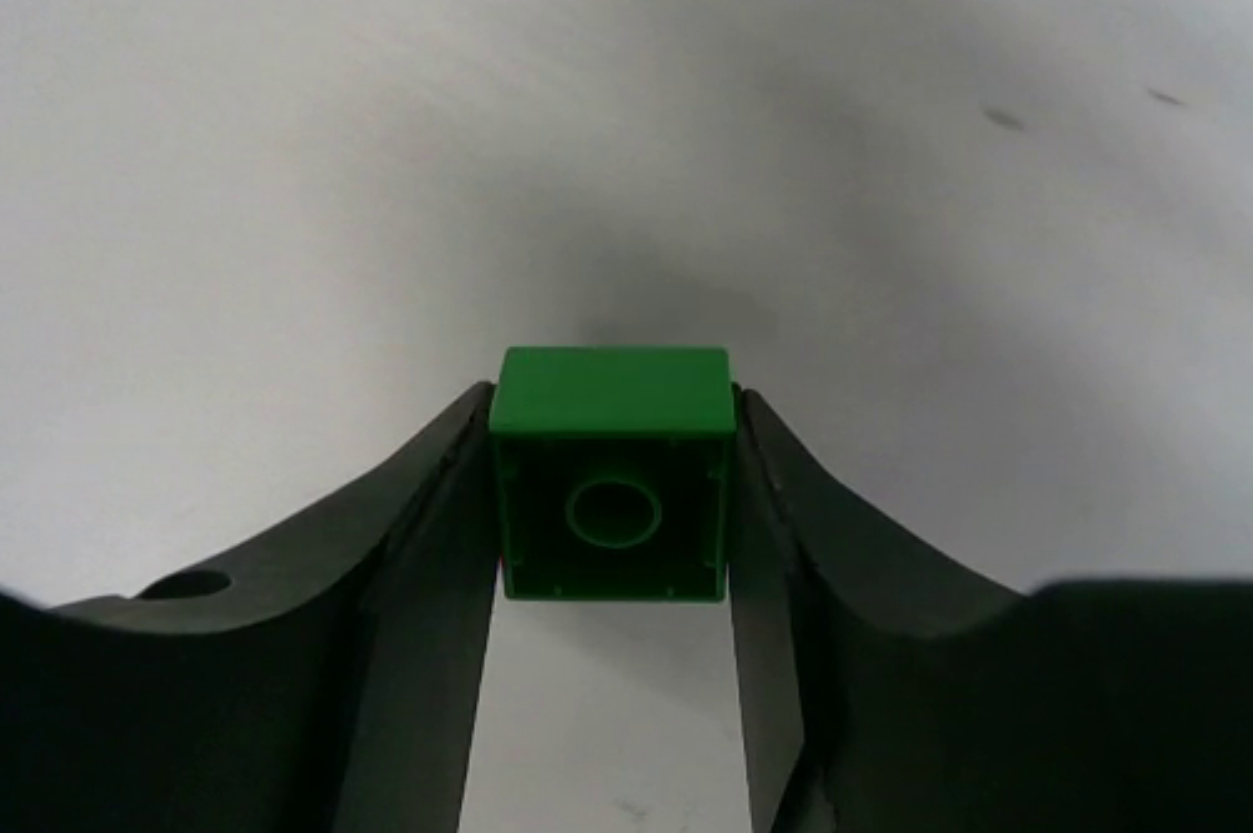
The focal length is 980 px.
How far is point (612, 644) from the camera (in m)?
0.204
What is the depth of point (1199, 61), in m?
0.136
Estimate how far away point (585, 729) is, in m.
0.217
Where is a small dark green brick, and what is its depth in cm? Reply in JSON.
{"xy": [612, 435], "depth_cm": 12.6}
